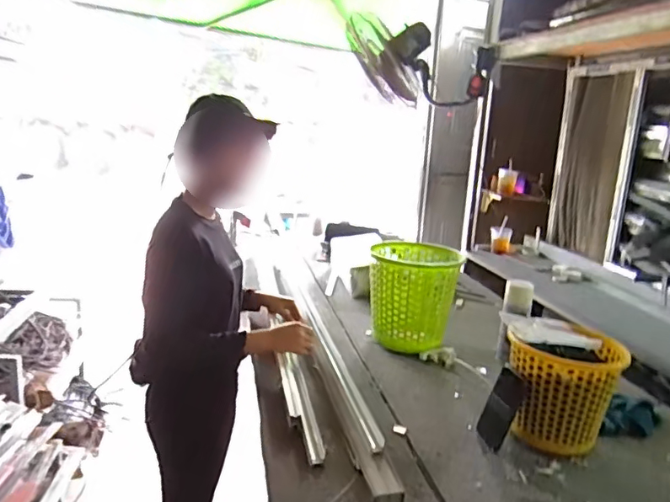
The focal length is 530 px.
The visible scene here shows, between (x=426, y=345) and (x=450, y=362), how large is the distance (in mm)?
80

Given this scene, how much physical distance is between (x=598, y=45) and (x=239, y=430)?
2.196 metres

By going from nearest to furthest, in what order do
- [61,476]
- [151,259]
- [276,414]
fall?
[276,414] → [151,259] → [61,476]

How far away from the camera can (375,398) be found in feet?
3.777

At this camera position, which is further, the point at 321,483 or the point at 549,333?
the point at 549,333

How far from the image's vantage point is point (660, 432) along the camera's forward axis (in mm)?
1076

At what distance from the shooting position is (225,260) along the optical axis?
1.421 meters

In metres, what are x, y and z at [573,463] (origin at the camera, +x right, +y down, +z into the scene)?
(0.438, 0.391, 0.965)

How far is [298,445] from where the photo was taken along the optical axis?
96.4 centimetres

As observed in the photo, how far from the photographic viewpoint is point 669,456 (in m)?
1.006

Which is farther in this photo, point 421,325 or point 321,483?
point 421,325

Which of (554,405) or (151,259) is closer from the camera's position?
(554,405)

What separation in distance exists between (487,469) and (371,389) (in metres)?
0.331

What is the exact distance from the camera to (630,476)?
0.938 m

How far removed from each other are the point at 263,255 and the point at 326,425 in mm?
1422

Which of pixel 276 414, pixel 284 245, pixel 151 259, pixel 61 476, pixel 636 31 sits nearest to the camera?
pixel 276 414

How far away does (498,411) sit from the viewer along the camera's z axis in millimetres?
1006

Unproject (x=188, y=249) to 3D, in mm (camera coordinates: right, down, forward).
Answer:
(-359, -3, 1285)

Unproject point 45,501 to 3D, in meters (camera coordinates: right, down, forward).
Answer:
(-0.881, 0.764, 1.599)

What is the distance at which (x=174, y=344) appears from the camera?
1.372 metres

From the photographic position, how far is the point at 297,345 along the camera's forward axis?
1287 mm

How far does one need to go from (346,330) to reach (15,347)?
1.503 m

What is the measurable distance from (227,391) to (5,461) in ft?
2.420
